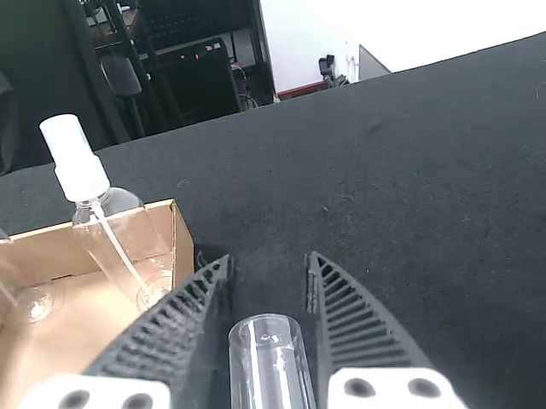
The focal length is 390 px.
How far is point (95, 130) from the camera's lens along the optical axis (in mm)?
737

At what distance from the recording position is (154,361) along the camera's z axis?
3.35 inches

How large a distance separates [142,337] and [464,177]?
272 mm

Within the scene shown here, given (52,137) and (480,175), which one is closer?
(52,137)

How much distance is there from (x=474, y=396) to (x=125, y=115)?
74.6cm

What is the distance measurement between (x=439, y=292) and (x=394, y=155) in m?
0.129

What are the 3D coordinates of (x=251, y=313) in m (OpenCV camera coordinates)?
(-0.011, 0.072, 0.249)

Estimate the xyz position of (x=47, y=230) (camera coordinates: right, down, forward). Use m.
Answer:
(-0.157, 0.021, 0.276)

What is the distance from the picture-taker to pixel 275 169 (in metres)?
0.340

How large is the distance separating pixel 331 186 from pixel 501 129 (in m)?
0.151

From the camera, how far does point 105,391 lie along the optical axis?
0.240ft

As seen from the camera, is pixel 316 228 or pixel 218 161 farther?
pixel 218 161

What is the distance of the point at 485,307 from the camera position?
0.722 feet

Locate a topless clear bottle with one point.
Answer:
(269,359)

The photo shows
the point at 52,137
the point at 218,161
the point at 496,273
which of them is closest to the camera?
the point at 52,137

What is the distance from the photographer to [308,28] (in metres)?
1.283

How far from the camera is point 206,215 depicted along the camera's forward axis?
0.319m

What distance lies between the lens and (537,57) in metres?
0.388
